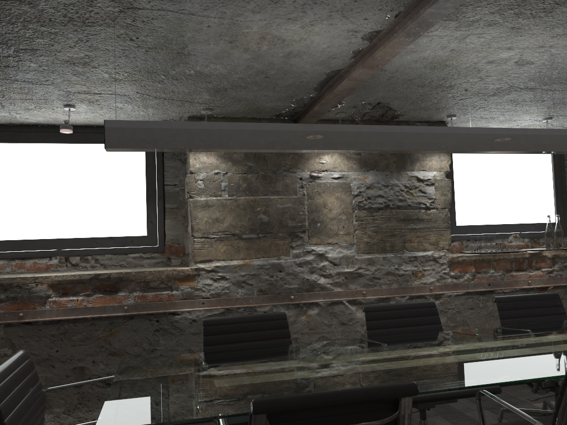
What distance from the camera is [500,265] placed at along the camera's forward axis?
157 inches

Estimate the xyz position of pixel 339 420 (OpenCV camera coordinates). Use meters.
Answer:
(0.16, 0.59, 1.38)

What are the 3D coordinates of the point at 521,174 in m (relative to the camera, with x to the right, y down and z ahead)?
(2.22, -0.35, 4.58)

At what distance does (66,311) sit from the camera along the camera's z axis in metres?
3.21

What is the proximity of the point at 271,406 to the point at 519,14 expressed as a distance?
72.5 inches

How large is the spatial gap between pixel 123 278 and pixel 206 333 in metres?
1.00

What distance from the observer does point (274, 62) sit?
2.50 meters

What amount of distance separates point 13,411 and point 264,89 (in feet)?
6.79

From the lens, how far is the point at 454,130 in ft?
7.42

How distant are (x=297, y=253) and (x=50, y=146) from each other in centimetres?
200

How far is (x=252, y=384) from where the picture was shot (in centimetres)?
185

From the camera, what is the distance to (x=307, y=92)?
9.96ft

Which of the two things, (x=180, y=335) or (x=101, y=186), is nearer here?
(x=180, y=335)

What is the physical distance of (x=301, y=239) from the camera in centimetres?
365

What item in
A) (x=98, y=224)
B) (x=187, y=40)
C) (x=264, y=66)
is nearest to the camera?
(x=187, y=40)

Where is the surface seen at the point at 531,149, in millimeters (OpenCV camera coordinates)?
(1189, -301, 2351)

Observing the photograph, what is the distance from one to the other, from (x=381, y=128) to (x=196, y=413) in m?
1.38

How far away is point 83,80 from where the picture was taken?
2.67 metres

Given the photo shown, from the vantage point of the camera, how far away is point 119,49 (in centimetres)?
226

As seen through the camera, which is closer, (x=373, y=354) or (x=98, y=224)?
(x=373, y=354)

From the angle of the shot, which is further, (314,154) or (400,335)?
(314,154)

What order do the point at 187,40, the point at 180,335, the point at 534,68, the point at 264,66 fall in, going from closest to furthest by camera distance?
the point at 187,40 < the point at 264,66 < the point at 534,68 < the point at 180,335

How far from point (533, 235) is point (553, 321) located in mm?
1610
